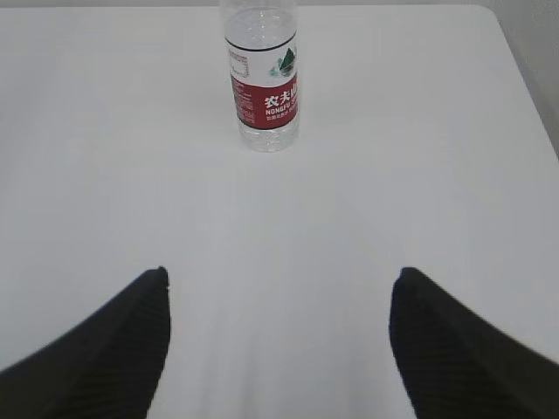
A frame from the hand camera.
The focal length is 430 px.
Check whether the distance from the camera to point column 273, row 208 is below 80 centimeters.
[1] Yes
[2] No
[1]
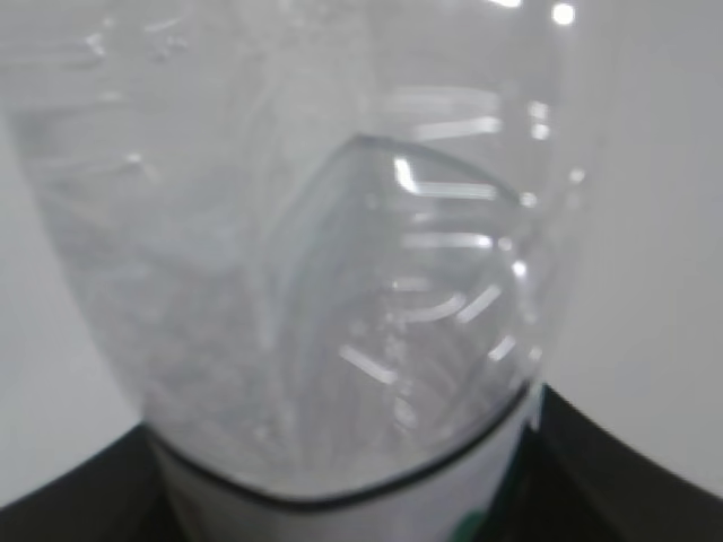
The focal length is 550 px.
Check whether the distance from the camera to point column 28, row 220 is below 50 centimeters.
[1] Yes
[2] No
[1]
